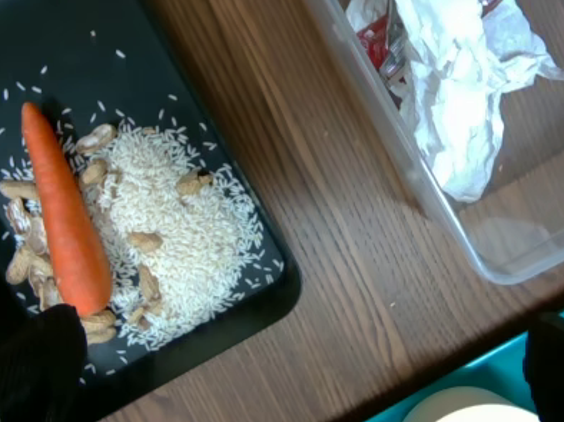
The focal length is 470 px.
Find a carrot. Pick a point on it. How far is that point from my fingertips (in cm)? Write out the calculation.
Where the fingertips would meet: at (302, 331), depth ≈ 9.5 cm
Carrot: at (73, 243), depth ≈ 27.9 cm
Ahead = object depth − fingertip depth = 27.9 − 9.5 = 18.4 cm
Right of the fingertips ≈ -14.0 cm
Down from the fingertips ≈ 1.3 cm
Straight-line distance = √(ahead² + right² + down²) = √(18.4² + (-14.0)² + 1.3²) = 23.2 cm
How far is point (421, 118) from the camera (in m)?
0.275
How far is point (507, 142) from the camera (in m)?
0.322
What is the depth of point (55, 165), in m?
0.283
